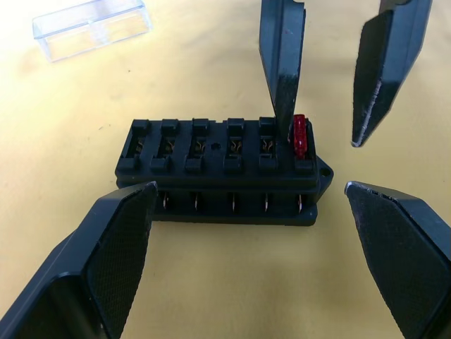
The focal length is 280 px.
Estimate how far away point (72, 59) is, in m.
0.228
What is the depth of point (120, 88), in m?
0.201
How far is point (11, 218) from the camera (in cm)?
14.6
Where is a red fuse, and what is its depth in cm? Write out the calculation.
Pixel: (299, 126)
Endpoints: (299, 114), (301, 159)
Apparent span = sqrt((301 - 299)**2 + (159 - 114)**2) = 45 px
True span ~ 2.1 cm
Distance = focal length * true span / apparent span = 280 * 2.1 / 45 = 13.1 cm
